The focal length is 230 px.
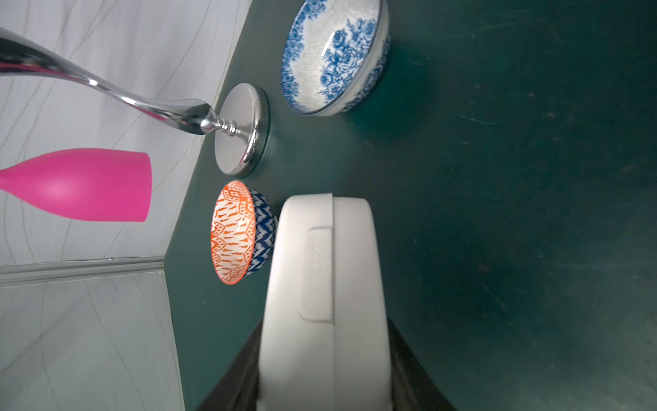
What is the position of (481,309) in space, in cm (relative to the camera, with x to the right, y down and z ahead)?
(9.9, 6.5, 14.5)

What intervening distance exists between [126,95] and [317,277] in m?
0.345

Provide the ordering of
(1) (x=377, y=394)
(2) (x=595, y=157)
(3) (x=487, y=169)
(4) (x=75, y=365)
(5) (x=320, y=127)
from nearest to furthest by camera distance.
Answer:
(1) (x=377, y=394) → (2) (x=595, y=157) → (3) (x=487, y=169) → (5) (x=320, y=127) → (4) (x=75, y=365)

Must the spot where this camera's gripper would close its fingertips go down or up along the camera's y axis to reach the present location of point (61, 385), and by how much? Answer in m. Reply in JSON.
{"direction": "down", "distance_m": 0.275}

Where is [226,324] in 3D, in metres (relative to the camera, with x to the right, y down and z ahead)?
(-0.162, 0.190, 0.375)

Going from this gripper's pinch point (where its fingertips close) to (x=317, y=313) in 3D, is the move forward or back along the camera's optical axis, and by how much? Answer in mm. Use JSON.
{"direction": "back", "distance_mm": 27}

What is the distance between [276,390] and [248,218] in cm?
22.8

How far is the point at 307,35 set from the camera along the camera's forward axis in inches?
8.92

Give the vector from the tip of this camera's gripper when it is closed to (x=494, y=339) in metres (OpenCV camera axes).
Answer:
(0.103, 0.029, 0.044)

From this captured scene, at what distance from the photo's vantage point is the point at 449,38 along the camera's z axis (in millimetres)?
174

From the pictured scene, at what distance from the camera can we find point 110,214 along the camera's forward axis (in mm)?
252

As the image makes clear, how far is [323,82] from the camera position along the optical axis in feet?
0.755

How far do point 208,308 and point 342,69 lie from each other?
437 millimetres

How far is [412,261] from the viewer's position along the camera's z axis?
0.581 ft

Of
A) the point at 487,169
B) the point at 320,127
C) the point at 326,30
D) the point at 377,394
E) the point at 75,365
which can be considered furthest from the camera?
the point at 75,365

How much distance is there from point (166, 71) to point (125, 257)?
1.608 ft

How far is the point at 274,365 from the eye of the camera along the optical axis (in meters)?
0.063

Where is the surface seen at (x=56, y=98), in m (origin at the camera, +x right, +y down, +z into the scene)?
(-0.461, -0.163, 0.392)

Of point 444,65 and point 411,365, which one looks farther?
point 444,65

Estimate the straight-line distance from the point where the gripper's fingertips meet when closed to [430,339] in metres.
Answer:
0.111

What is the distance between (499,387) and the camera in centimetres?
13.6

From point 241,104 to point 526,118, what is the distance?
0.347 meters

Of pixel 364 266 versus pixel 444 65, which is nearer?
pixel 364 266

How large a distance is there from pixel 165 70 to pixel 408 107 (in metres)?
0.480

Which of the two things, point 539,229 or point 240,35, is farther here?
point 240,35

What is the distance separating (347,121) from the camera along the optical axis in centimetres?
23.6

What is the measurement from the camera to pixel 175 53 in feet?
1.425
